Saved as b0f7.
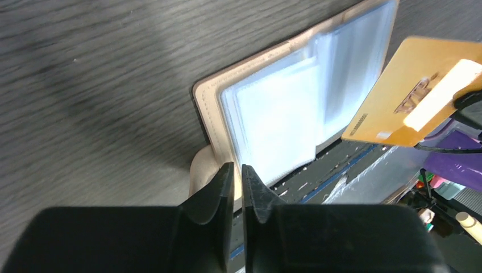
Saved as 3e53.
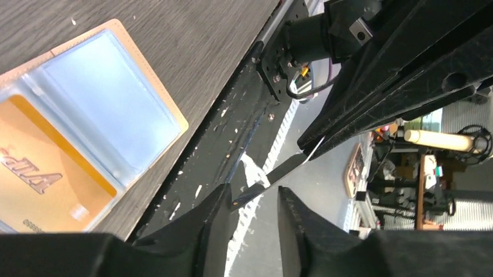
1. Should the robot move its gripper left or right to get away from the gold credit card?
right
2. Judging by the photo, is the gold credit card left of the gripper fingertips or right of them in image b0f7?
right
